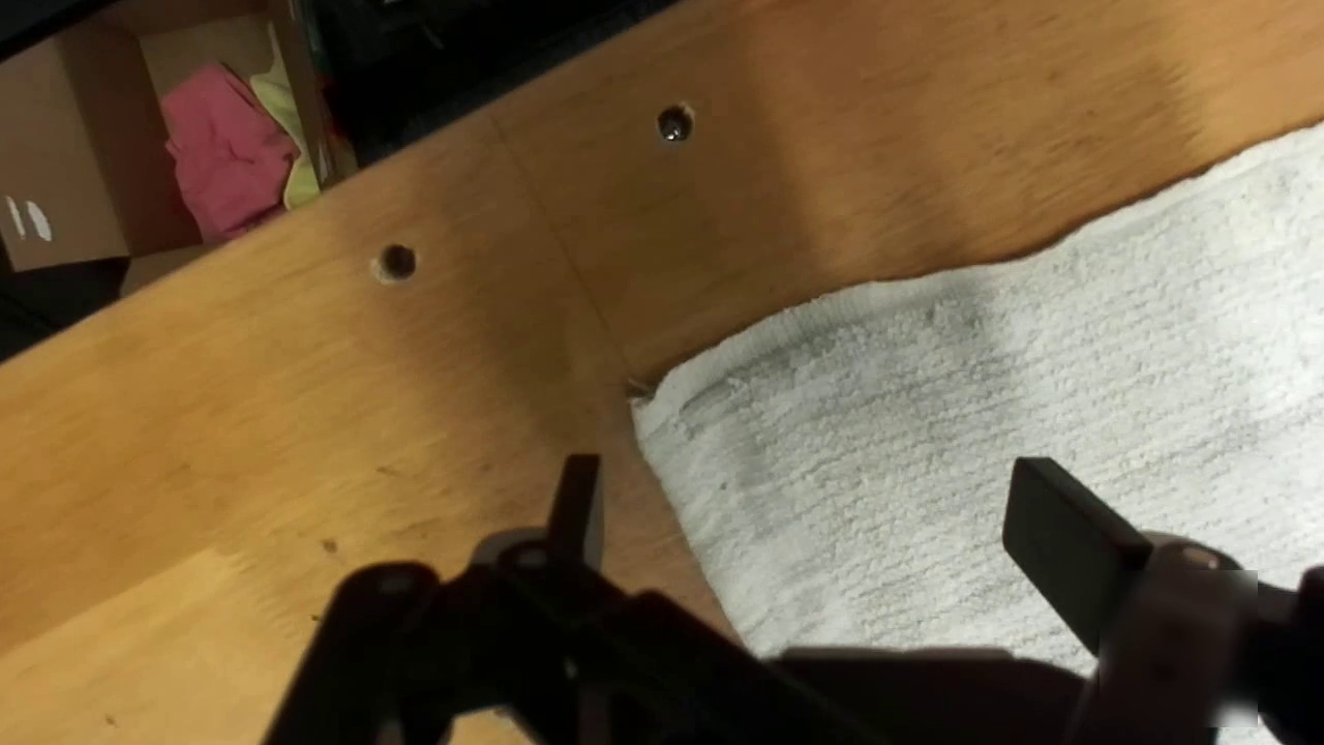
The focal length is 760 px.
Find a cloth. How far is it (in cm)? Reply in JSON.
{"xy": [232, 148], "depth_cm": 96.0}
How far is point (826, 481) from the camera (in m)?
0.220
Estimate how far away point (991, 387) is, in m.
0.217
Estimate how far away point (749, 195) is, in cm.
20.1
